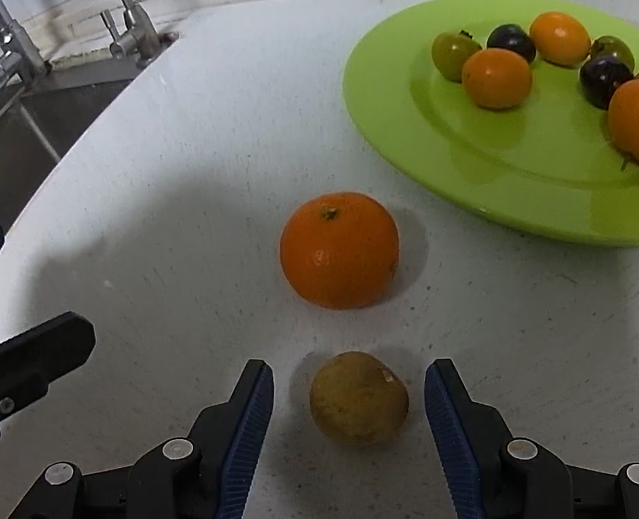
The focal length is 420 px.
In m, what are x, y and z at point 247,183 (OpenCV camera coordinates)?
(-0.035, -0.037, 0.198)

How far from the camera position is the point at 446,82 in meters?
0.203

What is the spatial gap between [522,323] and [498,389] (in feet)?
0.084

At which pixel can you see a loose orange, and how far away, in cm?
(340, 250), 12.8 cm

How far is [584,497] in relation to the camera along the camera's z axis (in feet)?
0.195

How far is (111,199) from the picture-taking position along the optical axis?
0.721 feet

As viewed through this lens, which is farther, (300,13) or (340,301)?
(300,13)

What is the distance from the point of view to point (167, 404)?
0.144 m

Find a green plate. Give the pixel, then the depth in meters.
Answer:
[546,192], 0.143 meters

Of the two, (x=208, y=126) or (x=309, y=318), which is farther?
(x=208, y=126)

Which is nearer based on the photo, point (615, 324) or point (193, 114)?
point (615, 324)

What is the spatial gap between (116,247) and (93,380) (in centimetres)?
7.0

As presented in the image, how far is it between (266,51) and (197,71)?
0.181ft

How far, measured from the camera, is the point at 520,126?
17.6cm

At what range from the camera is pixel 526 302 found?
13.4 centimetres

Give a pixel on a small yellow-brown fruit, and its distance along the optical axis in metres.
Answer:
[358, 407], 0.108 metres

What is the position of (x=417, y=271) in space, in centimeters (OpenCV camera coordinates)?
(3.6, 0.5, 15.2)

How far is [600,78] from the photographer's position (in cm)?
15.9

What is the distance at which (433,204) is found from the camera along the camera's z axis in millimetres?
167

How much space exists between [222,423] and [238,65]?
25.6 cm
